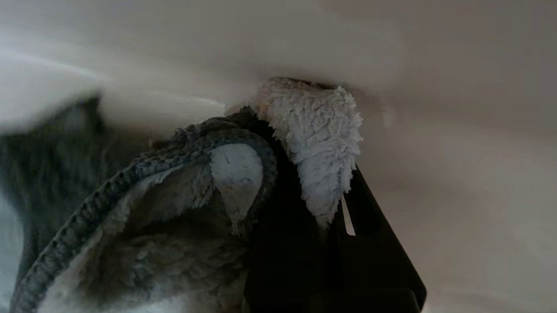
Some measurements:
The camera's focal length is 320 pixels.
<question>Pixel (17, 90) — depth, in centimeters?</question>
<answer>11.3</answer>
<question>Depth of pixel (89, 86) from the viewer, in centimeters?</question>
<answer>11.0</answer>
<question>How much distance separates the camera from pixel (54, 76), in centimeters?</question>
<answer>10.9</answer>
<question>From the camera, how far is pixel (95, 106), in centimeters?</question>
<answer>11.4</answer>
